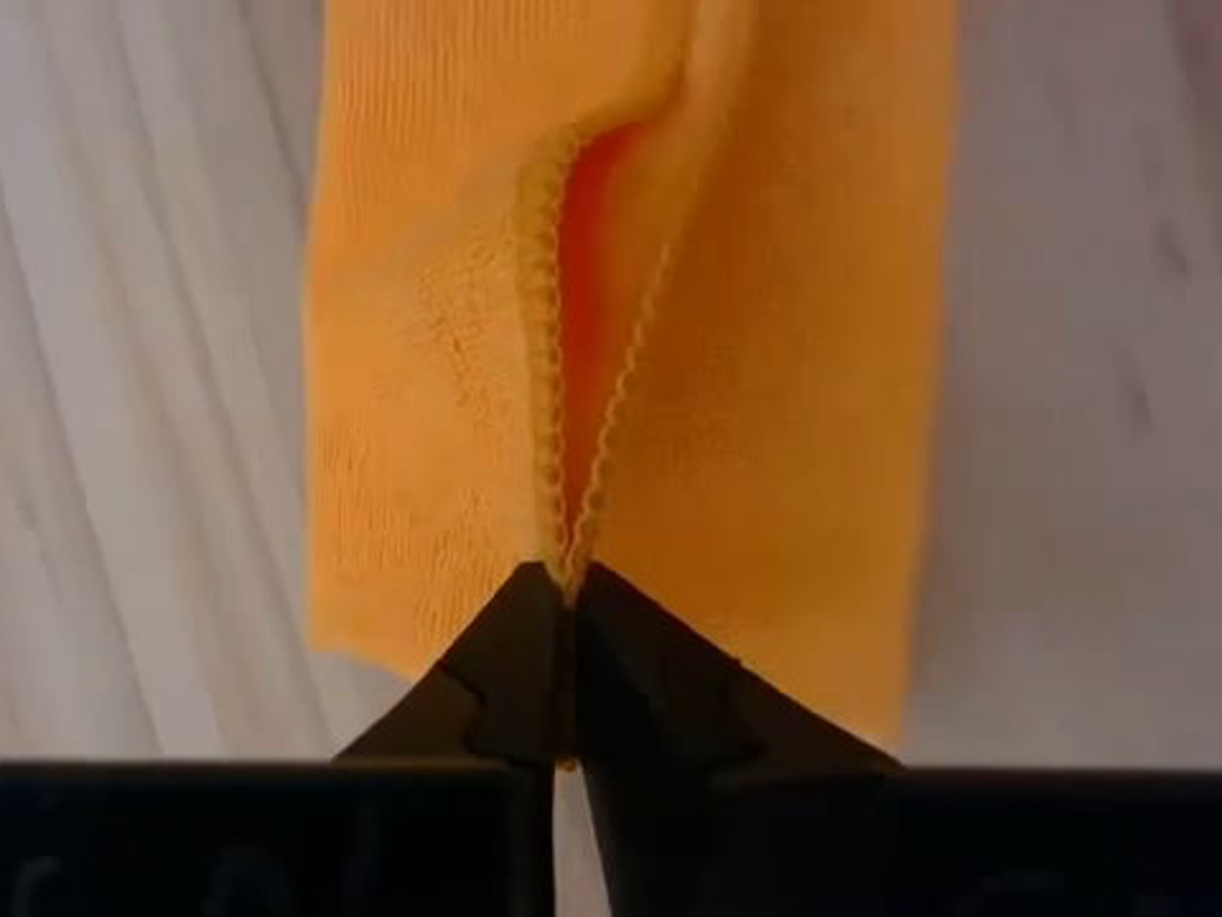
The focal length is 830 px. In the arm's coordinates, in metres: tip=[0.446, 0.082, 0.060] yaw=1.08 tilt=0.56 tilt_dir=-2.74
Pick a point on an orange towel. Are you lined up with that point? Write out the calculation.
Orange towel: pixel (632, 202)
Spot straight below the gripper: (662, 572)
Error right in the image: about -0.002 m
Error up in the image: about 0.063 m
Image right, in the arm's axes = (cos(yaw), sin(yaw)) = (cos(1.08), sin(1.08)) = (0.471, 0.882)
Image up, in the arm's axes = (-sin(yaw), cos(yaw)) = (-0.882, 0.471)
Move = error right * image right + error up * image up = -0.002 * (0.471, 0.882) + 0.063 * (-0.882, 0.471) = (-0.057, 0.028) m
Target = tip + move = (0.446, 0.082) + (-0.057, 0.028) = (0.389, 0.110) m
Distance to move = sqrt((-0.057)^2 + 0.028^2) = 0.064 m
Lined up (within 0.02 m)? 0.064 >= 0.02, so no
